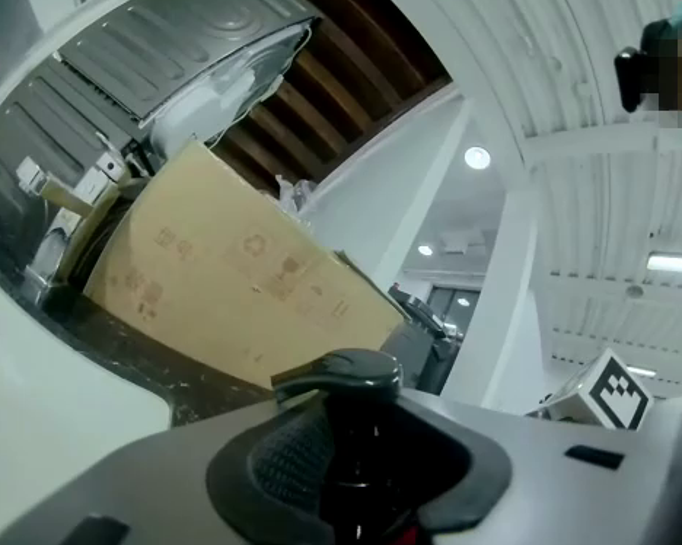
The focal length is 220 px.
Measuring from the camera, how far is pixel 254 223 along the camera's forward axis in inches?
12.12

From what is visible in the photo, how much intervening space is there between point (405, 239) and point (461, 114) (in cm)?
100.3

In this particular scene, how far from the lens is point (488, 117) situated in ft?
3.706

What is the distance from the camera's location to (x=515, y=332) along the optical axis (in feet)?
3.471

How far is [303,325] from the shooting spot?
363 mm

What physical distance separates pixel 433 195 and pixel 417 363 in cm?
83.2

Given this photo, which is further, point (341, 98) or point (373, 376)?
point (341, 98)

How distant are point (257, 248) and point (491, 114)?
1.699m

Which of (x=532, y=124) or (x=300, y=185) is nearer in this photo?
(x=300, y=185)

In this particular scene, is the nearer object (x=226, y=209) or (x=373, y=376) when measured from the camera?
(x=373, y=376)

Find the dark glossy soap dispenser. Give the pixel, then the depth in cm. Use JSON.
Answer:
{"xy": [344, 370], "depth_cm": 8.8}

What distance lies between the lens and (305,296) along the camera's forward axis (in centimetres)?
35.6

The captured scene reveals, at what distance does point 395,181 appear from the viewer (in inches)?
41.90

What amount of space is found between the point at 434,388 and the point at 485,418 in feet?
4.690

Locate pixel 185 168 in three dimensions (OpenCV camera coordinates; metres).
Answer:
(-0.216, -0.147, 0.259)

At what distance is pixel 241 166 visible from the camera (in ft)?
6.096

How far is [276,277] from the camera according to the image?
33.1cm

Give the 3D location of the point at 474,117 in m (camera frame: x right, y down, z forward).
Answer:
(0.896, -1.086, 1.194)
